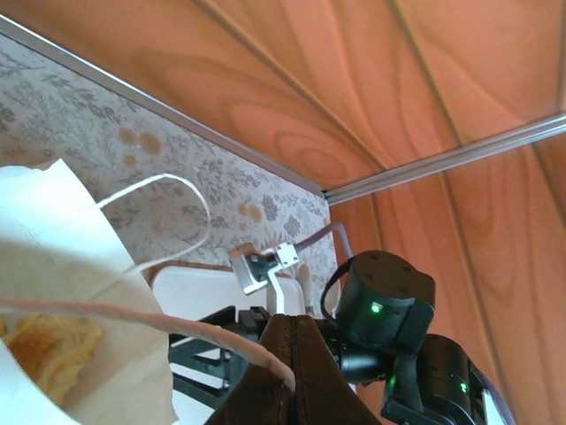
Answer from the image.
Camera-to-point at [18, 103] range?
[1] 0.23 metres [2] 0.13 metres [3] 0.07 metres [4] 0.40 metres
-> 4
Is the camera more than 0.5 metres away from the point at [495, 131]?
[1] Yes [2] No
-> 1
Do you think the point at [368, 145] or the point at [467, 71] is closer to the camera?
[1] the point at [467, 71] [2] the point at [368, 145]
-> 1
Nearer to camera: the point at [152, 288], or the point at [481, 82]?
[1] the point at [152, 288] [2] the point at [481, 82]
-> 1
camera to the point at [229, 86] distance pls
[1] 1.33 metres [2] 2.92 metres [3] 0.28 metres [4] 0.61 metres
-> 4
